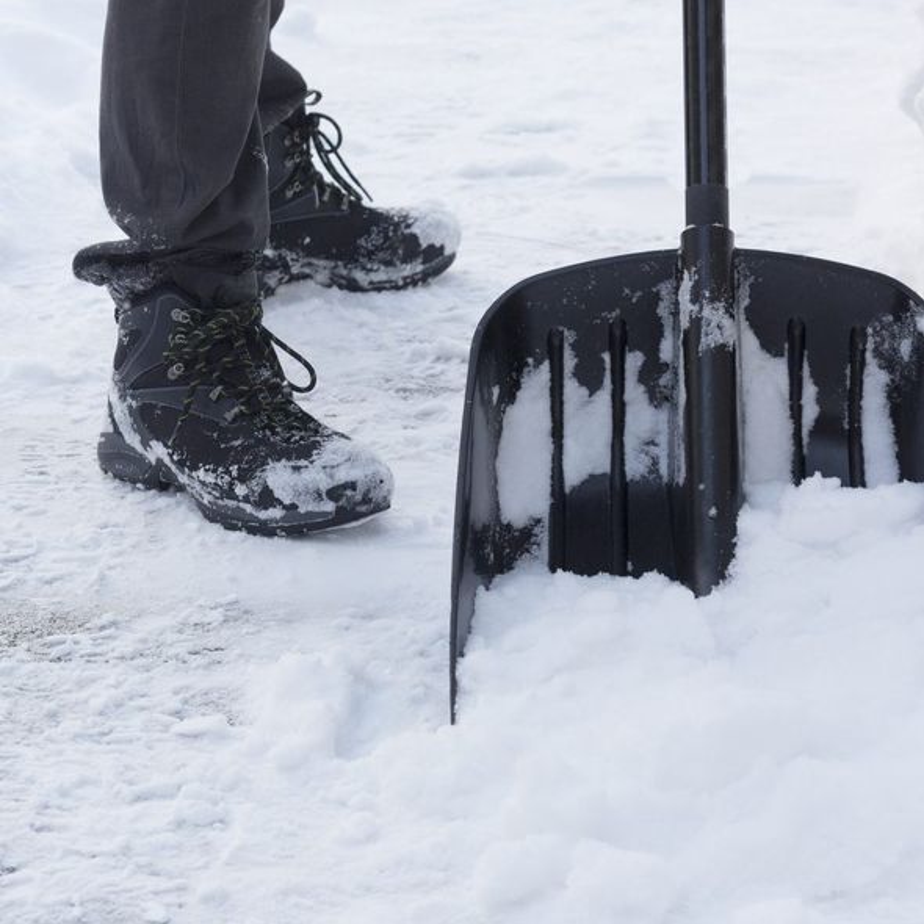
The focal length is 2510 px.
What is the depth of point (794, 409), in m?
1.527
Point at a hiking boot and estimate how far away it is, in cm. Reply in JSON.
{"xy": [229, 423], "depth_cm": 168.0}
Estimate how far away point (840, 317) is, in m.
1.529
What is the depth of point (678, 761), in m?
1.321
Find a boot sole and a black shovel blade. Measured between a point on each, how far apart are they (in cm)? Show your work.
Boot sole: at (215, 512), depth: about 166.0 cm
Black shovel blade: at (624, 411), depth: about 153.1 cm
Difference in the image plane: about 27.7 cm
Depth difference = 166.0 - 153.1 = 12.9 cm
Straight-line distance = sqrt(difference in the image plane^2 + depth difference^2) = sqrt(27.7^2 + 12.9^2) = 30.6 cm
